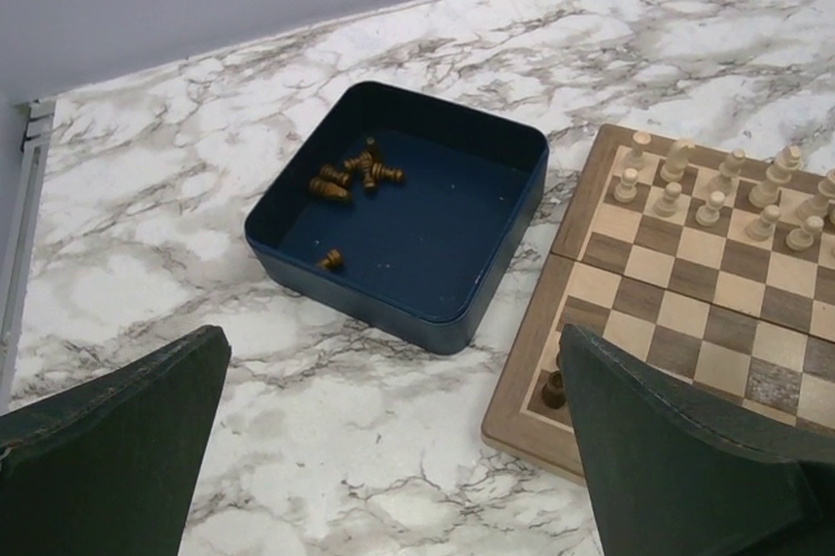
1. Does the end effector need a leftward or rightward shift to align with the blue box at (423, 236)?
right
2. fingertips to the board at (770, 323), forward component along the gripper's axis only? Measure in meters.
approximately 0.128 m
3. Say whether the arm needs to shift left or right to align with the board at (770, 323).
right
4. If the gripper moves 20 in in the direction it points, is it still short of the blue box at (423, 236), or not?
no
